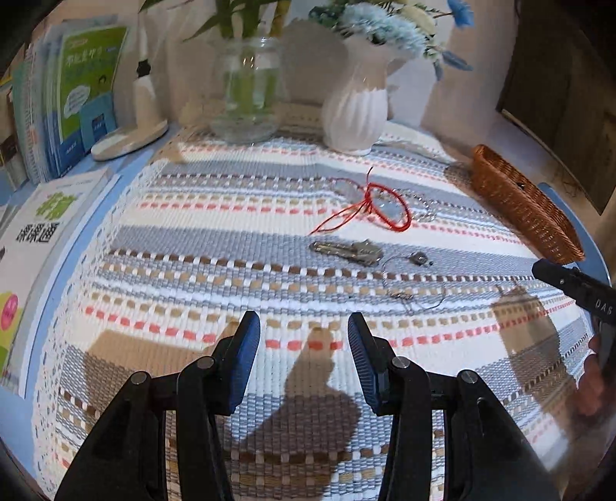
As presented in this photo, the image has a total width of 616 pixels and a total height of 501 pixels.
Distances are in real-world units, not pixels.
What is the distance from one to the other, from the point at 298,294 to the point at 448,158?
0.43 meters

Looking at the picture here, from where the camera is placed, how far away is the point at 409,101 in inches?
14.24

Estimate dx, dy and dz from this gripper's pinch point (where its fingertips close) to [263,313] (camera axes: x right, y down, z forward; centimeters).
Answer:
(-2.7, 0.1, 1.5)

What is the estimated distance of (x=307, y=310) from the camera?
152mm

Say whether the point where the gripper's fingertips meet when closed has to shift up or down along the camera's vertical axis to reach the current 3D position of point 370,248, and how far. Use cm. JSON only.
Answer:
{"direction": "up", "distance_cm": 4.1}

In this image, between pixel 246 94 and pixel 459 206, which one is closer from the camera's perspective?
pixel 246 94

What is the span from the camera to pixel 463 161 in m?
0.39

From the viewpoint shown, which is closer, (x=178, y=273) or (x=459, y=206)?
(x=178, y=273)

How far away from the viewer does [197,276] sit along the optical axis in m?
0.15

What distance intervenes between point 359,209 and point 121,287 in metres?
0.22

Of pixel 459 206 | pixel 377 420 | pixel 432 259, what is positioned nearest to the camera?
pixel 377 420

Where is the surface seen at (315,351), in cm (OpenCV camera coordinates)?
(0.5, 5.7, 13.4)

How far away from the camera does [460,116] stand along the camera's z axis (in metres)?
0.37

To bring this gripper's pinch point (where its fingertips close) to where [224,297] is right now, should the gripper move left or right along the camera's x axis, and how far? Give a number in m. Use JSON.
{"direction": "left", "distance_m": 0.054}

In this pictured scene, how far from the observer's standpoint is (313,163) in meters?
0.28

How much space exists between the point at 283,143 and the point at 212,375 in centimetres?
31.9

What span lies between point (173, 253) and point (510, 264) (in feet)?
1.21

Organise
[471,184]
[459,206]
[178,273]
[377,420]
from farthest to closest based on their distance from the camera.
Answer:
1. [471,184]
2. [459,206]
3. [178,273]
4. [377,420]

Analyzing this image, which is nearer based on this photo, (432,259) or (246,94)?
(432,259)

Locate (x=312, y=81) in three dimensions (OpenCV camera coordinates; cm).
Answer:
(1.1, -31.4, 34.1)

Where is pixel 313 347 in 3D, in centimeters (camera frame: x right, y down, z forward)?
(0.4, 5.4, 13.6)

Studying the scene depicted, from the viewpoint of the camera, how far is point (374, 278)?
17.6 centimetres

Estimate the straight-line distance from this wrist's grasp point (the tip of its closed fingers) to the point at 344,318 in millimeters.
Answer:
33

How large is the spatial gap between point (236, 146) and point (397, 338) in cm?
30.1

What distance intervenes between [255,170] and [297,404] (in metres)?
0.24

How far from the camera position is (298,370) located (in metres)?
0.12

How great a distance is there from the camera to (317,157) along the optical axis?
0.962 ft
